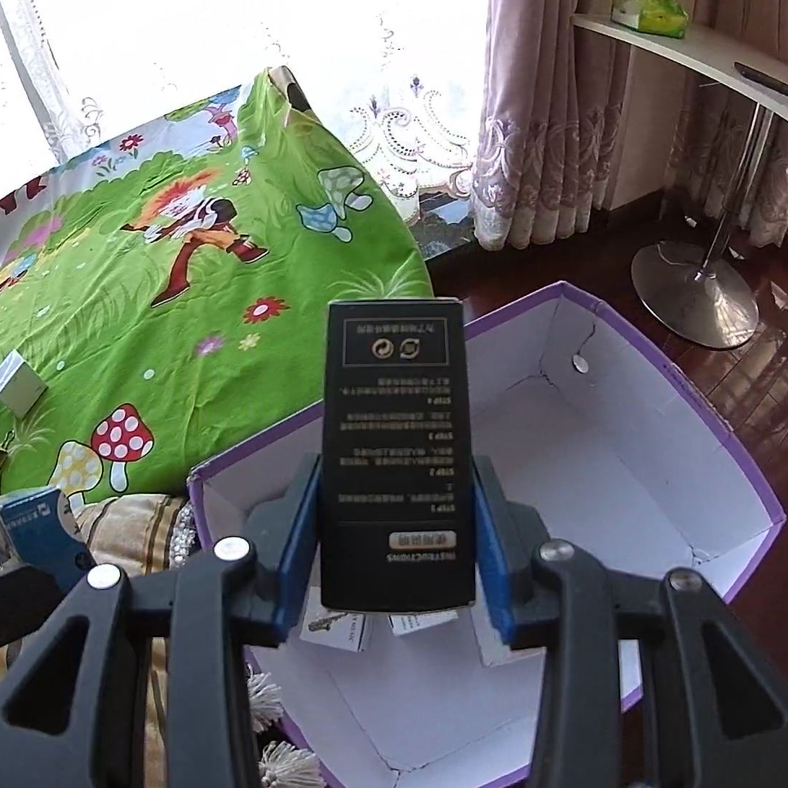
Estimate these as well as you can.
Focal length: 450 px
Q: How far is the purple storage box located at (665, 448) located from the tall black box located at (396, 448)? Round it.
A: about 27 cm
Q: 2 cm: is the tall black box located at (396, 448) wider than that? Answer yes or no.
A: yes
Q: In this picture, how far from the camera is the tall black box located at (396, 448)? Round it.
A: about 11 cm
